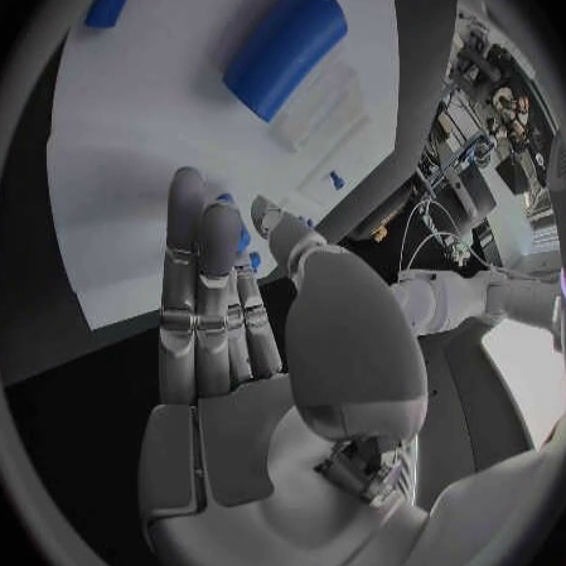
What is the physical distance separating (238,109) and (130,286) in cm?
17.8

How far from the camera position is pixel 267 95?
0.059m

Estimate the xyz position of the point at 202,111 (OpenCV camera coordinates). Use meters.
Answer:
(-0.048, -0.081, 0.074)

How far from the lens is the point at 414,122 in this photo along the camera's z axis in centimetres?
19.6

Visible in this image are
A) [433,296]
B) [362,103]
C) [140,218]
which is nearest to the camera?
[140,218]

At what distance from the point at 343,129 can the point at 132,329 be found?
0.381 metres

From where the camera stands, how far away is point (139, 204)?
9.1 centimetres

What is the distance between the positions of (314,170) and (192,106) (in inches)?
5.89

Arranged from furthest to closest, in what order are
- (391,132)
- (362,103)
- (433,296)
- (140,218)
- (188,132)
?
(433,296), (391,132), (362,103), (140,218), (188,132)

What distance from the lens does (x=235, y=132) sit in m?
0.099

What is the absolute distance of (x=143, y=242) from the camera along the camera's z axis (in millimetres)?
118

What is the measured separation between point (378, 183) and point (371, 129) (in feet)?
0.830

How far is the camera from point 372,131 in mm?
170

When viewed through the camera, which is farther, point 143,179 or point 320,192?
point 320,192

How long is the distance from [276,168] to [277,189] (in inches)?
1.20

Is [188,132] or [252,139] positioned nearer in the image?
[188,132]

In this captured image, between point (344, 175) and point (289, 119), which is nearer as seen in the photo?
point (289, 119)

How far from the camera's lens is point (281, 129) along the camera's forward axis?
116 mm

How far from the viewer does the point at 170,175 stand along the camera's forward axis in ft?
0.314

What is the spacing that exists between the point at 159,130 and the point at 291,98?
3.53 inches

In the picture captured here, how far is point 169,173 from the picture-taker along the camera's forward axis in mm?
92

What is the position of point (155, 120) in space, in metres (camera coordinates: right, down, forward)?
(-0.070, -0.070, 0.060)

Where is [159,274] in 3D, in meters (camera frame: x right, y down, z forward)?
(-0.142, -0.007, 0.165)
